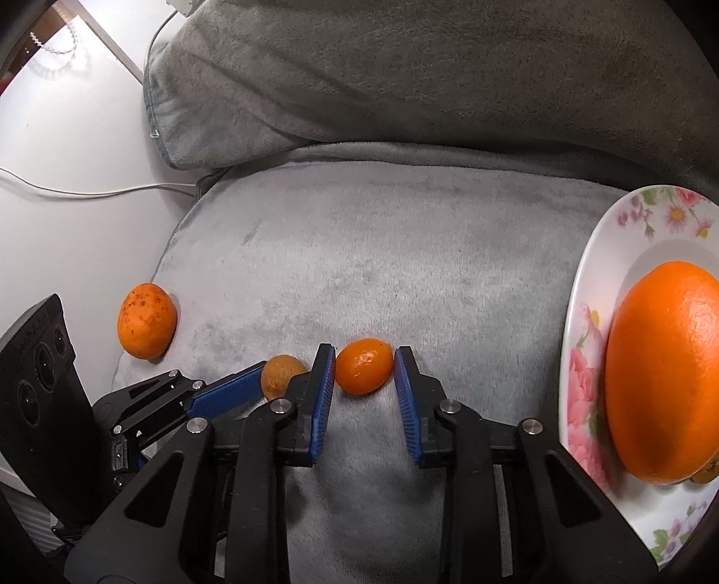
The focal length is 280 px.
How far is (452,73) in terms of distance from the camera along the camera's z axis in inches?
4.19

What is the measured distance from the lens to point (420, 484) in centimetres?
9.4

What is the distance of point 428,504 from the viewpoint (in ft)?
0.290

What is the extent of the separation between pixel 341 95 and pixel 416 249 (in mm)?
116

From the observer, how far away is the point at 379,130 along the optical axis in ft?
0.596

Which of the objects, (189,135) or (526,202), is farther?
(189,135)

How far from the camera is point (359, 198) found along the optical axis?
185 millimetres

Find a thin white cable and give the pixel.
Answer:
[90,195]

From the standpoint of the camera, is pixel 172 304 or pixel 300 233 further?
pixel 172 304

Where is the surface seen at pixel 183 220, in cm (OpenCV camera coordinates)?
(-23.4, -8.2, 30.2)

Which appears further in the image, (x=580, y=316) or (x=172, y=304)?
(x=172, y=304)

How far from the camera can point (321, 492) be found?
107 millimetres

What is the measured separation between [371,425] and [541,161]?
18.1 cm

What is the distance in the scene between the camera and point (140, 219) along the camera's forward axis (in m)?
0.266

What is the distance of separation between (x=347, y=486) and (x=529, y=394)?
92 millimetres

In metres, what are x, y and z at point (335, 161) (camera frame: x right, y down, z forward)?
(-0.022, -0.105, 0.221)

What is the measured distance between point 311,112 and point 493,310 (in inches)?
7.41

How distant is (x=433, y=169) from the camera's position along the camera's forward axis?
17.1cm
